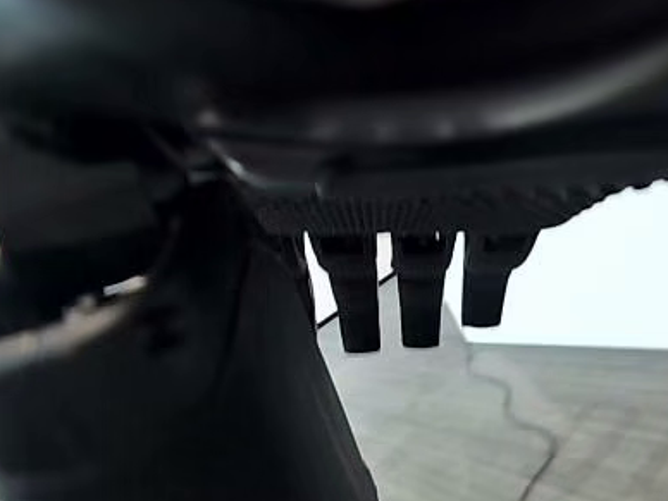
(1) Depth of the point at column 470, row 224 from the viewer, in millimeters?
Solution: approximately 73 millimetres
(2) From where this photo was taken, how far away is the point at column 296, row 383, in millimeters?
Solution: approximately 60 millimetres
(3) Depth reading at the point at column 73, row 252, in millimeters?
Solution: approximately 55 millimetres
